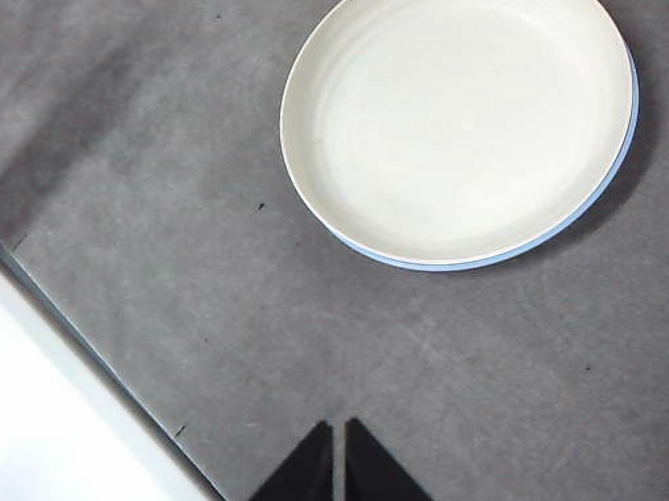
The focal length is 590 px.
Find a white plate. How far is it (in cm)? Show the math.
Pixel: (458, 113)
Edges: (279, 126), (636, 126)
Span in the image = 636 − 279 = 357 px
True span ≈ 20.8 cm
Depth = focal length × true span / span in the image = 590 × 20.8 / 357 = 34.4 cm
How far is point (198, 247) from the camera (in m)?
0.415
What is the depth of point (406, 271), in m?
0.361
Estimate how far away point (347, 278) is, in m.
0.372
